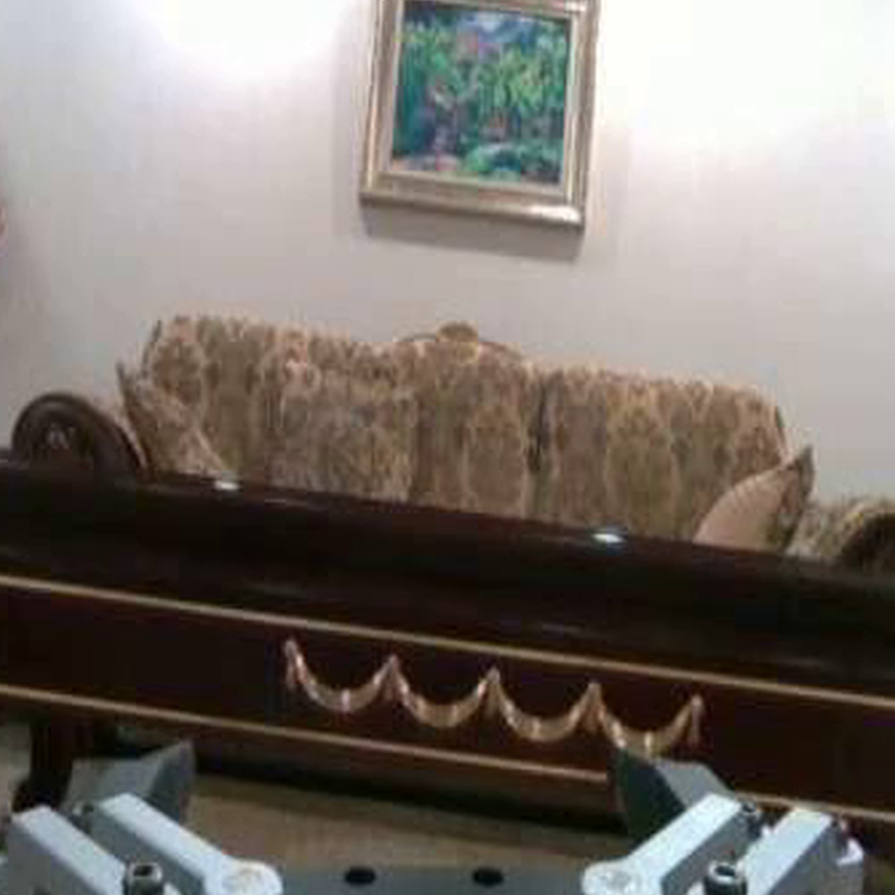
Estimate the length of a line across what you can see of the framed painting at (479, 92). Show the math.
Real size ≈ 75.8 cm
Endpoints: (373, 83), (591, 102)
Size in the image = √((591 - 373)² + (102 - 83)²) = 219 px
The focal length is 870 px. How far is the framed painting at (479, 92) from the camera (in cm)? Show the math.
Depth = focal length · real size / size in the image = 870 · 75.8 / 219 = 301.1 cm
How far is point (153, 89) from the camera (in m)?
3.06
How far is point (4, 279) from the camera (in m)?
3.05
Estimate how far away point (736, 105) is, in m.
2.98
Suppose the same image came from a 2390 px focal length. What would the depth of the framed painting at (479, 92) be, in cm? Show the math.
Depth = focal length · real size / size in the image = 2390 · 75.8 / 219 = 827.2 cm
